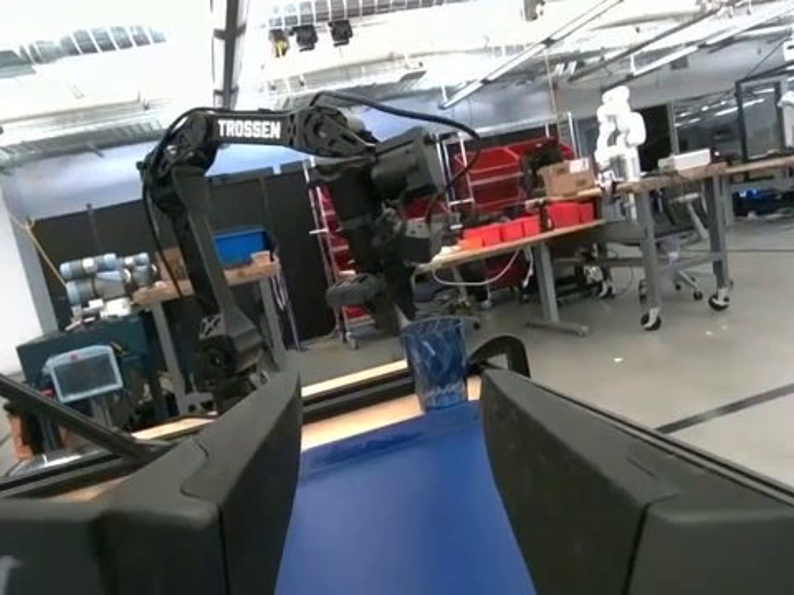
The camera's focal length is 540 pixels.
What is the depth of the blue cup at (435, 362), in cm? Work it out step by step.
Physical span ≈ 7.5 cm
Edges: (408, 368), (465, 357)
Span in the image = √((465 − 408)² + (368 − 357)²) = 58 px
Distance from the camera = focal length × physical span ÷ span in the image = 540 × 7.5 ÷ 58 = 69.8 cm
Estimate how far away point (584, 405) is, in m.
0.586
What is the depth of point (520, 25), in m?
4.875
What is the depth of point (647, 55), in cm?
522.9
